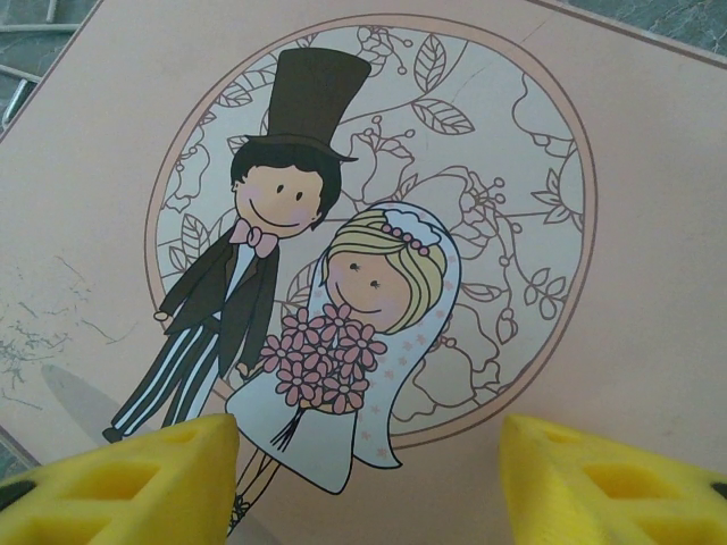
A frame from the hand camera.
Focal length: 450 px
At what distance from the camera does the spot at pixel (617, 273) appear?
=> Depth: 9.9 cm.
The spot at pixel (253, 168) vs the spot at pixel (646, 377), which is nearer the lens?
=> The spot at pixel (646, 377).
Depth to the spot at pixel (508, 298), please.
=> About 10.1 cm from the camera.
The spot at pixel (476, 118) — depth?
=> I'd estimate 11.4 cm.
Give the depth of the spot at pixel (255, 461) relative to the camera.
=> Roughly 10.6 cm.
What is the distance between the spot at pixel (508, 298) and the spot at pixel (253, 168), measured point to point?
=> I'd say 7.6 cm.
